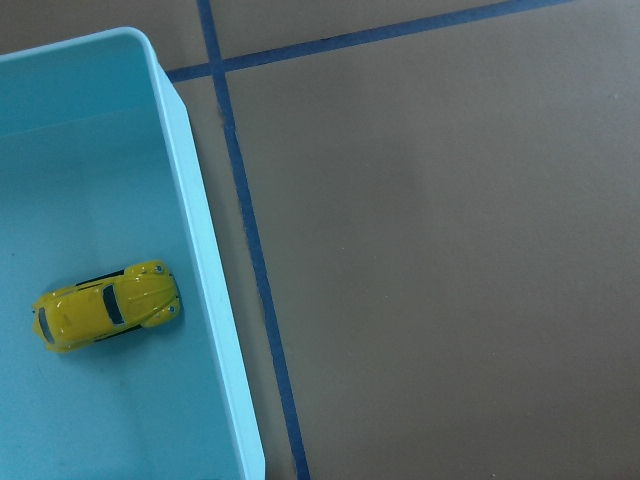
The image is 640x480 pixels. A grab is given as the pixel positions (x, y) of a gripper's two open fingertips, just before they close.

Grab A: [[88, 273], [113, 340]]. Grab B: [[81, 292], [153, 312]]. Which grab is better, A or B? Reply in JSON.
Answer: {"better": "A", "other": "too_narrow"}

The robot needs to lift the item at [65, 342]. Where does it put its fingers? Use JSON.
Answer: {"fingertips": [[97, 266], [120, 344]]}

